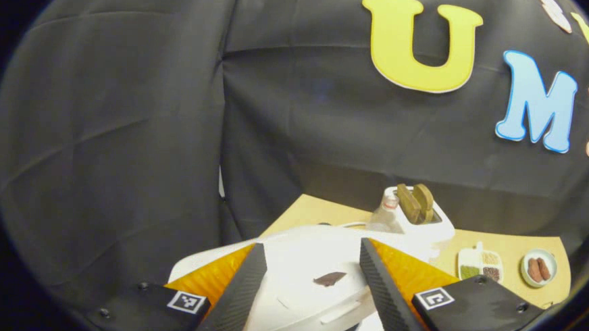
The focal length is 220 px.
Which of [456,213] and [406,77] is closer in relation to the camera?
[406,77]

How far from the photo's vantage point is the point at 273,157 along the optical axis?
2.262ft

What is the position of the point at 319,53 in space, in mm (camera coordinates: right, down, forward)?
(60, -334, 492)

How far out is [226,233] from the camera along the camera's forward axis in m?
0.798

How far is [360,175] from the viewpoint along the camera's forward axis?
0.573 metres

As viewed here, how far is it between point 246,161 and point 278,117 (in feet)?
0.763

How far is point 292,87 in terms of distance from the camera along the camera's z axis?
566 mm

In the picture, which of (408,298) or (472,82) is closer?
(408,298)

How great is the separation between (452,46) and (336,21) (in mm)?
301

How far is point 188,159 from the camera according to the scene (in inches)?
22.92

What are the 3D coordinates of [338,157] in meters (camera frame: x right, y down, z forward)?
(0.119, -0.023, 0.579)

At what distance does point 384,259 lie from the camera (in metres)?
0.113

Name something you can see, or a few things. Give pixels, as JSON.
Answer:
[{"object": "toaster", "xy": [415, 219]}]

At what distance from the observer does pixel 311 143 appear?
59.9 centimetres

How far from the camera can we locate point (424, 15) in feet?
1.024

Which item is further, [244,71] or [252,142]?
[252,142]

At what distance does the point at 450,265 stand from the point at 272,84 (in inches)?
28.50

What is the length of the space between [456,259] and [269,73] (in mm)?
762
